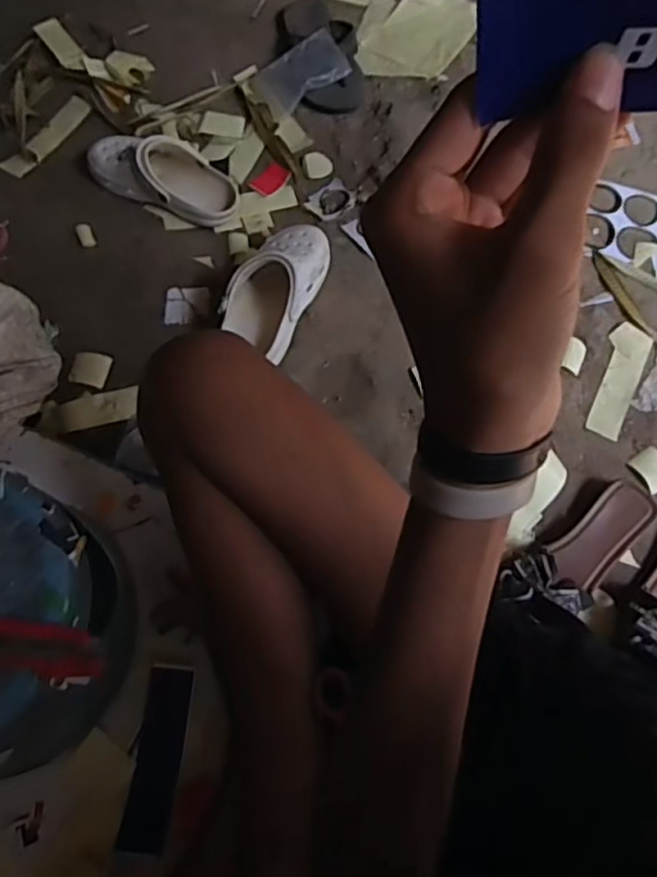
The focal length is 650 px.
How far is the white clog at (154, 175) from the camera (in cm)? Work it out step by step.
Edge pixels: (91, 145), (240, 203)
True size ≈ 23.5 cm
Size in pixels = √((240 - 91)² + (203 - 145)²) = 160 px
Distance from the camera = focal length × true size / size in pixels = 650 × 23.5 / 160 = 95.5 cm
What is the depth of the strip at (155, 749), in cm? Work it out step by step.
Edge pixels: (177, 666), (138, 856)
True size ≈ 17.4 cm
Size in pixels = √((177 - 138)² + (856 - 666)²) = 194 px
Distance from the camera = focal length × true size / size in pixels = 650 × 17.4 / 194 = 58.3 cm
